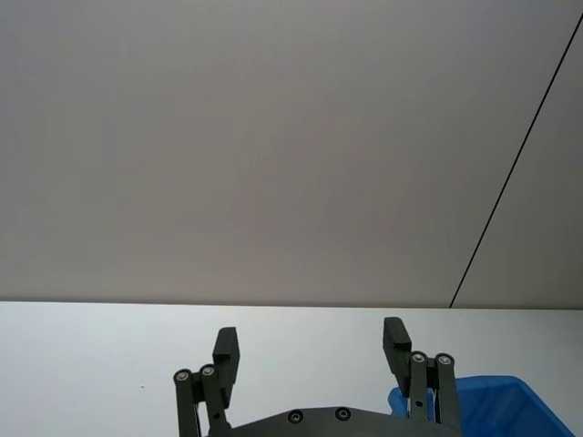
Question: Is the camera more than 30 centimetres away from point 167,360? Return a boolean.
Answer: True

Question: From where this photo was taken, how far away is point 299,129? Report lengths in cm.
Answer: 44.9 centimetres

Question: depth of point 296,223
Report lengths in cm.
Answer: 50.4 centimetres

Question: What's the camera depth reading for point 533,92? Report lengths in cm.
Answer: 49.6 centimetres

Question: Find the real distance, not the image one, between point 299,129 and point 296,223. Report lengths in cm.
Answer: 13.1 centimetres

Question: What is the distance between the camera and point 239,395? Report lengths in cm.
Answer: 39.6 centimetres

Question: Please estimate how far point 167,360 lies from point 404,268. Report lengths in cm.
Answer: 37.7 centimetres

